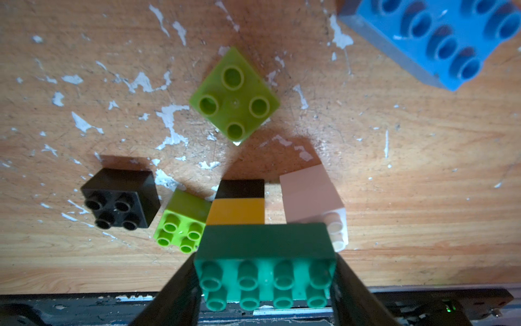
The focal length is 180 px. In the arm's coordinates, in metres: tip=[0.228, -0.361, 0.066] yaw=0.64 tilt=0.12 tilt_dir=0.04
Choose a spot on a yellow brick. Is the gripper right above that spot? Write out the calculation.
Yellow brick: pixel (230, 211)
Where the gripper would land: (263, 261)
Offset right in the image ≈ -0.016 m
Offset up in the image ≈ 0.013 m
Image right, in the arm's axes = (cos(yaw), sin(yaw)) = (cos(0.64), sin(0.64)) = (0.802, 0.597)
Image up, in the arm's axes = (-sin(yaw), cos(yaw)) = (-0.597, 0.802)
Move = offset right × image right + offset up × image up = -0.016 × (0.802, 0.597) + 0.013 × (-0.597, 0.802) = (-0.021, 0.001) m
Goal = tip + move = (0.228, -0.361) + (-0.021, 0.001) = (0.207, -0.360) m
Distance to move = √((-0.021)² + 0.001²) = 0.021 m
Lined up (within 0.02 m)? 0.021 ≥ 0.02, so no
